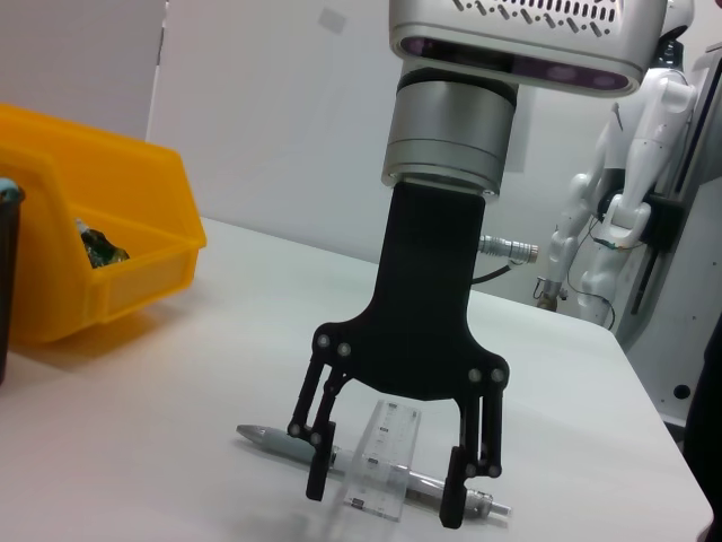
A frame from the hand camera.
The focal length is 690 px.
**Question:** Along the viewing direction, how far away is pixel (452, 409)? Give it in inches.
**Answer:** Maybe 19.0 inches.

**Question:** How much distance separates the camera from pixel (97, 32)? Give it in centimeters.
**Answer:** About 70.3 centimeters from the camera.

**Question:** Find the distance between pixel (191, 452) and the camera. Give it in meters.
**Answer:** The depth is 0.355 meters.

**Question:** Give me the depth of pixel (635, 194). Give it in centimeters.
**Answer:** It's 182.1 centimeters away.

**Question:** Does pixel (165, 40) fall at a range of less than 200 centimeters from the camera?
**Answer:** yep

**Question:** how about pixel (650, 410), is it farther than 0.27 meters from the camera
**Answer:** yep

